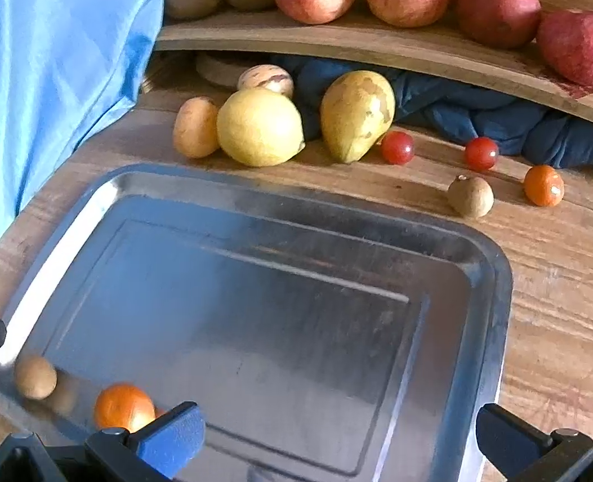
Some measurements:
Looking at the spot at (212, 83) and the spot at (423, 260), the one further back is the spot at (212, 83).
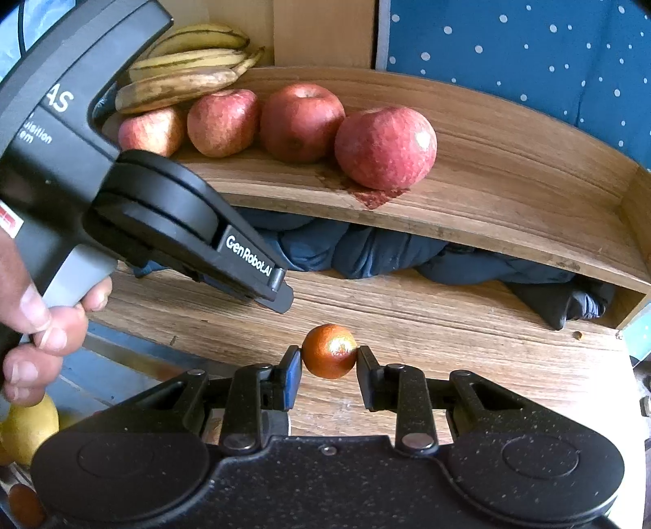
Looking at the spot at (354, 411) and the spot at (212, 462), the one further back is the spot at (354, 411).
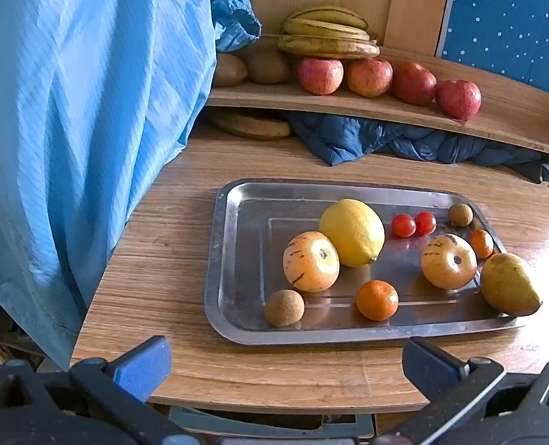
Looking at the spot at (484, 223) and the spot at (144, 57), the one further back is the spot at (484, 223).
